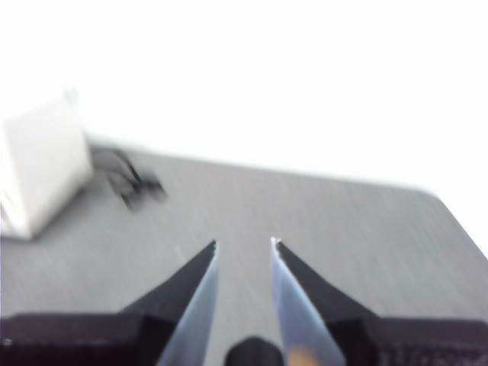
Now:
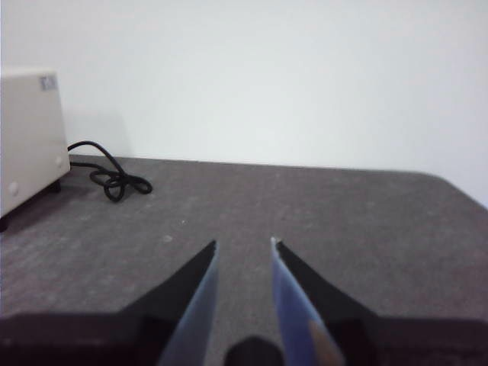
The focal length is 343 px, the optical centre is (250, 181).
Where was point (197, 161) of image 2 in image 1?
[207, 160]
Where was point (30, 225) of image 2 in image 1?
[60, 233]
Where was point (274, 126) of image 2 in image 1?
[284, 135]
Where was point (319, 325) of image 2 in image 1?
on the gripper
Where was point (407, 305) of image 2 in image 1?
hidden
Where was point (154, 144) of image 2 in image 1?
[168, 141]
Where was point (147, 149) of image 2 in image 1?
[161, 145]
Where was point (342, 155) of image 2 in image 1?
[346, 167]
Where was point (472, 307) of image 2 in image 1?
hidden
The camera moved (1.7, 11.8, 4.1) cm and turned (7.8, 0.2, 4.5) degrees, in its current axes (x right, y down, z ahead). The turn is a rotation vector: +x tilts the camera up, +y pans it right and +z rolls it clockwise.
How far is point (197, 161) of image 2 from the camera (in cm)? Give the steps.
In image 1: (207, 160)
Lens distortion: small
With the camera's turn undone = (207, 160) rotated by (-7.8, -0.2, -4.5) degrees = (206, 210)
Shift in y = 210 - 161 = 49 px
Pixels from centre = 210 - 181 = 29 px
Depth = (focal length × move down - pixels from centre × move ahead) / shift = (343 × 11.8 - 29 × 4.1) / 49 = (4047.4 - 118.9) / 49 = 3928.5 / 49 = 80.2 cm
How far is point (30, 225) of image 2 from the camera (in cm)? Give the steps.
In image 1: (60, 233)
Lens distortion: small
With the camera's turn undone = (60, 233) rotated by (-7.8, -0.2, -4.5) degrees = (59, 298)
Shift in y = 298 - 225 = 73 px
Pixels from centre = 298 - 181 = 117 px
Depth = (focal length × move down - pixels from centre × move ahead) / shift = (343 × 11.8 - 117 × 4.1) / 73 = (4047.4 - 479.7) / 73 = 3567.7 / 73 = 48.9 cm
